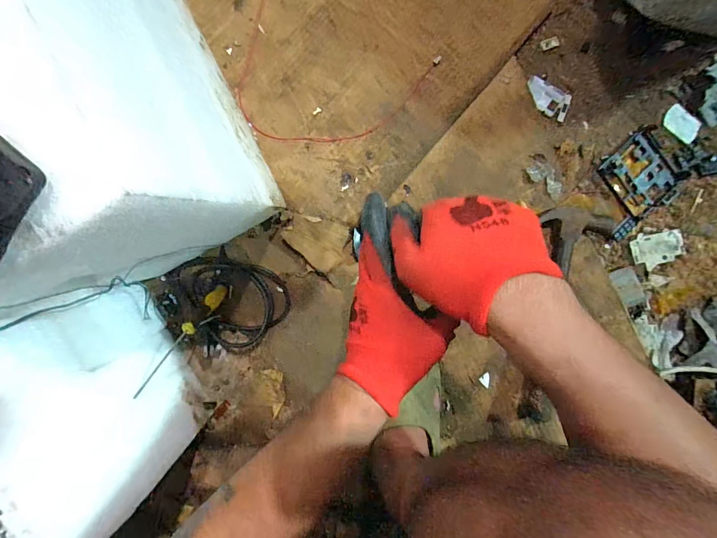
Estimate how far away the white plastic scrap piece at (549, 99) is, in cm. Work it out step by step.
Opposite edges: (527, 84), (568, 108)
Actual span ≈ 7.2 cm
Span in the image = √((568 - 527)² + (108 - 84)²) = 48 px
Focal length ≈ 360 px
Distance from the camera = focal length × actual span / span in the image = 360 × 7.2 / 48 = 54.0 cm
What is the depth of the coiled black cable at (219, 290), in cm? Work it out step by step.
Opposite edges: (156, 301), (291, 301)
Actual span ≈ 20.0 cm
Span in the image = 291 - 156 = 135 px
Distance from the camera = focal length × actual span / span in the image = 360 × 20.0 / 135 = 53.3 cm
